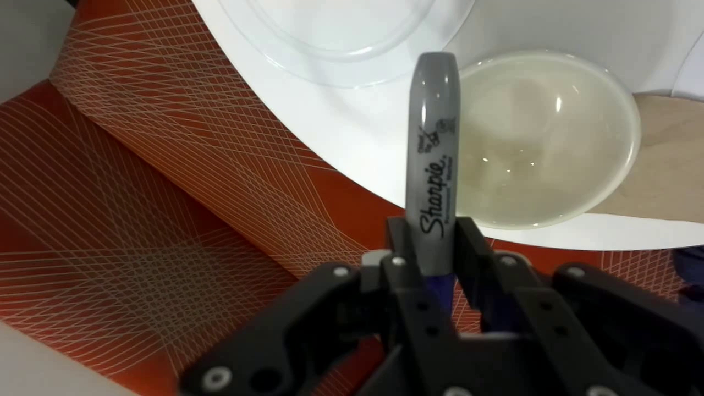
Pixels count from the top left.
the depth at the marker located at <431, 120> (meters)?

Approx. 0.151 m.

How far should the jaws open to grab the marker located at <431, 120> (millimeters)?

Approx. 19 mm.

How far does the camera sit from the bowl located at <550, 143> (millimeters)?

Approx. 283 mm.

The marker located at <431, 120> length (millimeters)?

Approx. 87 mm.

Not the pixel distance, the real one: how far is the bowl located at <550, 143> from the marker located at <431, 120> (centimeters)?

Approx. 17.2 cm.

